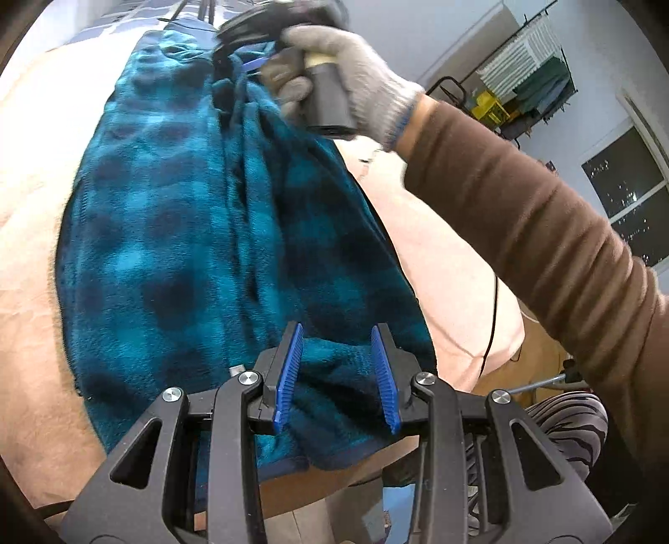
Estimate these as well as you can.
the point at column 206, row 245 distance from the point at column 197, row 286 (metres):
0.03
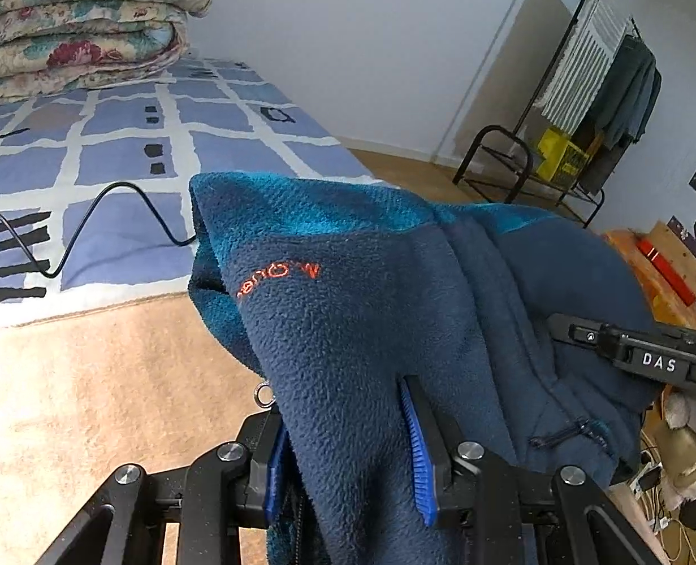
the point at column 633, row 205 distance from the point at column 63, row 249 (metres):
3.36
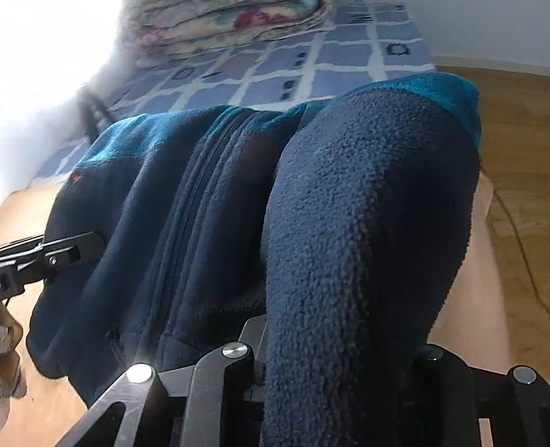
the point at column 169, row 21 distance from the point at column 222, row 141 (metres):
0.94
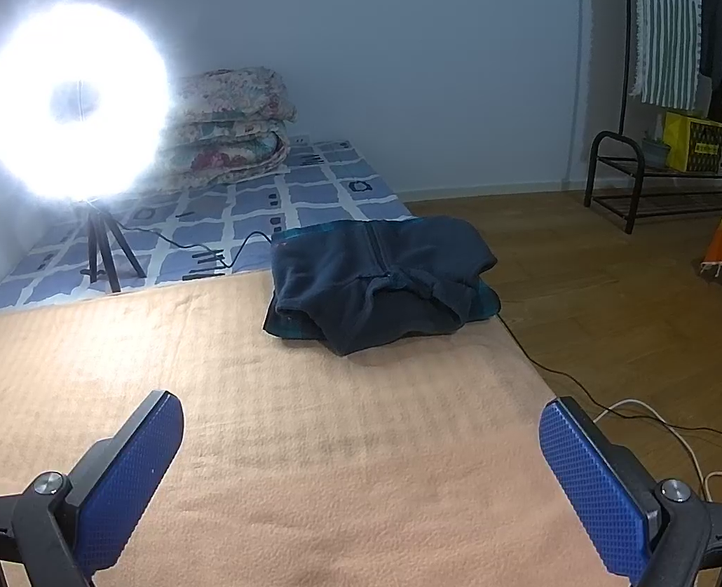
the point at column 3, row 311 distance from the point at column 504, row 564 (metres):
0.89
